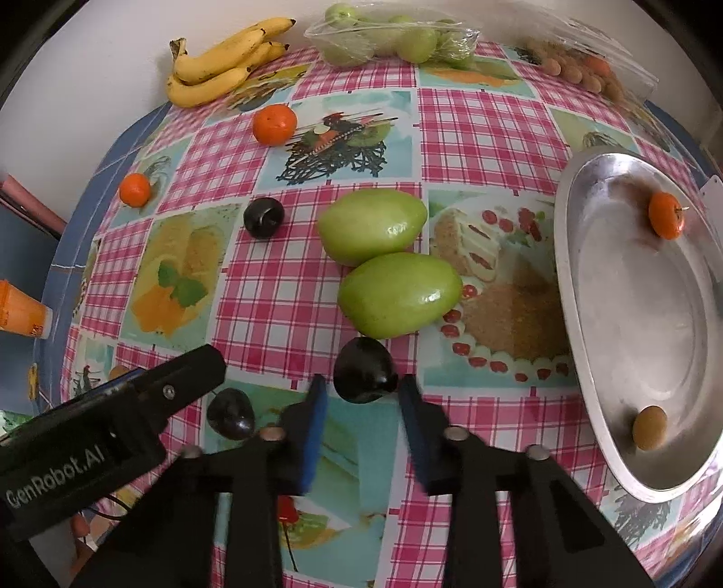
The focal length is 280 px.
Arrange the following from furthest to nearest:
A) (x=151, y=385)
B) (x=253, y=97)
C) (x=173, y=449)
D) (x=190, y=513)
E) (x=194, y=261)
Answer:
1. (x=253, y=97)
2. (x=194, y=261)
3. (x=173, y=449)
4. (x=151, y=385)
5. (x=190, y=513)

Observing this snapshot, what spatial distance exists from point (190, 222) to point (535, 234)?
0.25 meters

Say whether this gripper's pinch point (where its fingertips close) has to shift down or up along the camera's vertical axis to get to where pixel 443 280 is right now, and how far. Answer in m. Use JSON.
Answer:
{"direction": "up", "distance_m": 0.049}

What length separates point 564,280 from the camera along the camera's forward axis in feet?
0.31

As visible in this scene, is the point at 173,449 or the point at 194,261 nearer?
the point at 173,449

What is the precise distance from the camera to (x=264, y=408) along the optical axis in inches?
5.42

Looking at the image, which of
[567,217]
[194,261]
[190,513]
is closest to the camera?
[190,513]

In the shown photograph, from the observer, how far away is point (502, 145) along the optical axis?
0.517 feet

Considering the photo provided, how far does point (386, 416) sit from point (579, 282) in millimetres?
131

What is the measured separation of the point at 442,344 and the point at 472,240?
0.06 meters

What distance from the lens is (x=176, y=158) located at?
0.23 metres

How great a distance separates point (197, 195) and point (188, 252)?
61mm

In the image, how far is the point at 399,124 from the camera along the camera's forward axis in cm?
17.8

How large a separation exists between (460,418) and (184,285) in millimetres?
198

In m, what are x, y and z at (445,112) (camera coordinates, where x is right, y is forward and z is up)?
(0.069, 0.174, 0.159)

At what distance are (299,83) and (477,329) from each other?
30.5 centimetres

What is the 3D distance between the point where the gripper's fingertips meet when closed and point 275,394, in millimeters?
48

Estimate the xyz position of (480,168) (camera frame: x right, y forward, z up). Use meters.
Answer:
(0.080, 0.155, 0.095)

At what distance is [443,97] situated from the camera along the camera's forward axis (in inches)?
7.11

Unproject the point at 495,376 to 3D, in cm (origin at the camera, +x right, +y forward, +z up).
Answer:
(6.6, 12.1, -3.2)

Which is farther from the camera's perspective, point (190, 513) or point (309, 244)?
point (309, 244)

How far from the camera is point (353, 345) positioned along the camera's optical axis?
120 millimetres

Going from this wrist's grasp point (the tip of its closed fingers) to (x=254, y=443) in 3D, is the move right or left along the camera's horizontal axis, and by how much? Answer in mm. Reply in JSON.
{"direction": "left", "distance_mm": 33}

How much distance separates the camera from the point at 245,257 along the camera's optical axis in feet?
0.55

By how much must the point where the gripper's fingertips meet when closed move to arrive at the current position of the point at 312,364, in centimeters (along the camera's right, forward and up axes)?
(-2.6, 1.1, 0.9)

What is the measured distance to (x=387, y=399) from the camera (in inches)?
5.07

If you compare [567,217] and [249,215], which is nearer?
[567,217]
